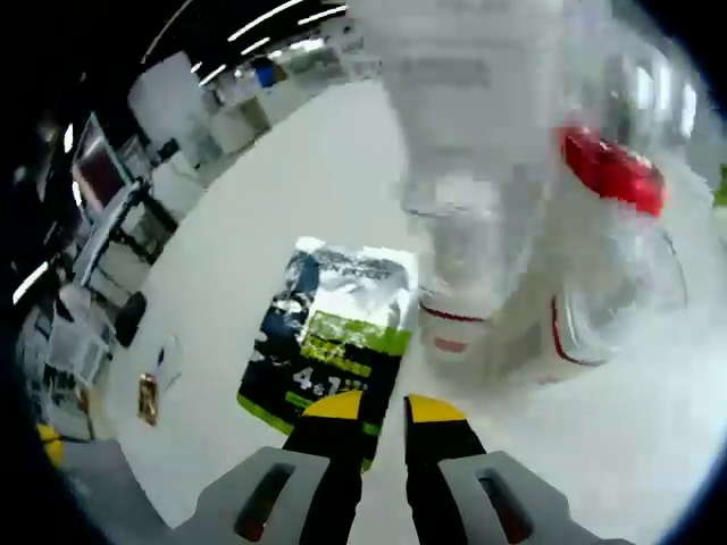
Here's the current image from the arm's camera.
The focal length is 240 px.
depth difference (the surface at (272, 250) farther than the surface at (462, 409)) ... 0.076 m
depth difference (the surface at (354, 137) farther than the surface at (195, 421)) ... 0.191 m
depth difference (the surface at (266, 172) farther than the surface at (294, 244)) ... 0.080 m
camera-to-surface at (464, 365) distance ... 0.144 m
